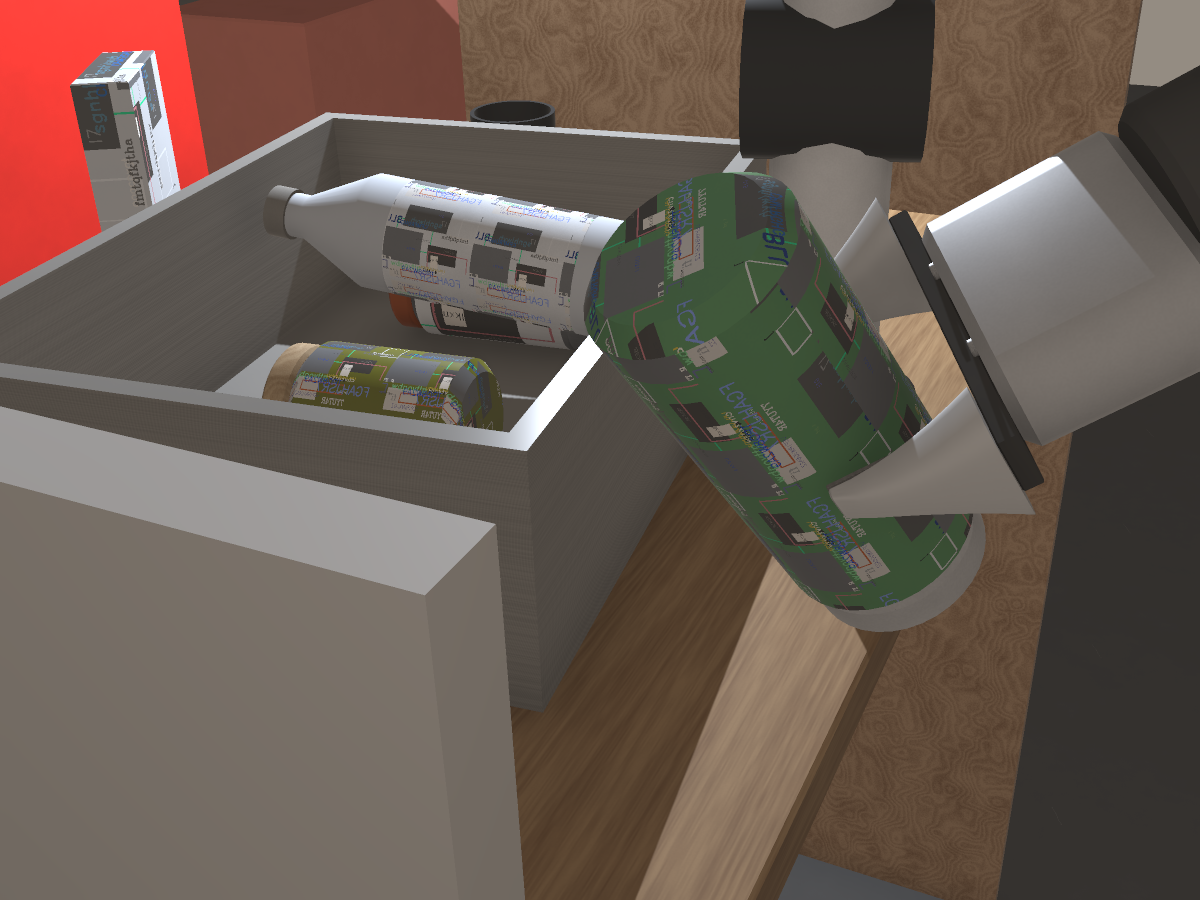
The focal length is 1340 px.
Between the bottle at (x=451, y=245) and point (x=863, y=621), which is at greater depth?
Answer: the bottle at (x=451, y=245)
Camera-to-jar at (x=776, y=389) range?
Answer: approx. 0.336 m
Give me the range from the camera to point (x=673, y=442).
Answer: approx. 0.684 m
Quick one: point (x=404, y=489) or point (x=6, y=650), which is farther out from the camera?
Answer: point (x=404, y=489)
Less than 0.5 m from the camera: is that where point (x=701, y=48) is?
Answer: no
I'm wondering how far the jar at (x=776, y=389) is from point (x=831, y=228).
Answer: approx. 0.325 m
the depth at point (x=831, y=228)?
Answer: approx. 0.640 m
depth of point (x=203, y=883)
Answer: approx. 0.245 m
